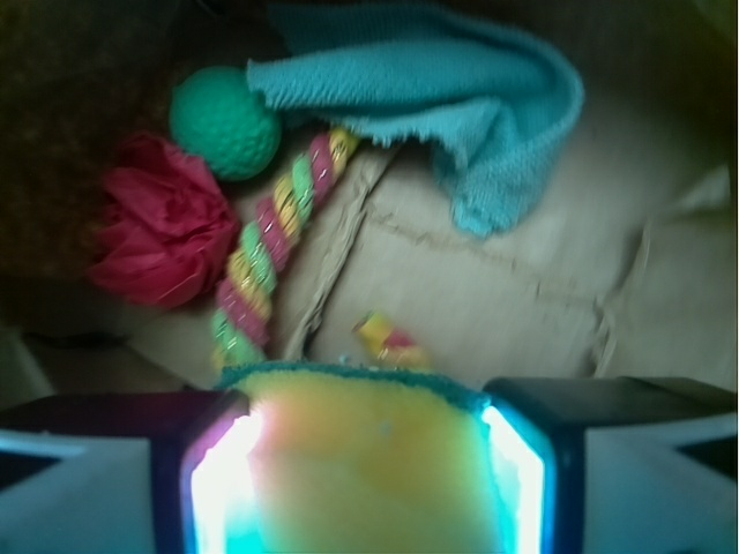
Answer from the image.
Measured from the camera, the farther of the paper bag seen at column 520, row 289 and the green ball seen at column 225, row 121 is the paper bag.
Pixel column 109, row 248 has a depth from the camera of 12.3 cm.
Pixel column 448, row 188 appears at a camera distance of 14.6 cm.
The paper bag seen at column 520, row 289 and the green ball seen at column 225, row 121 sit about 12.2 cm from each other.
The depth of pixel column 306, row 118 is 14.2 cm.
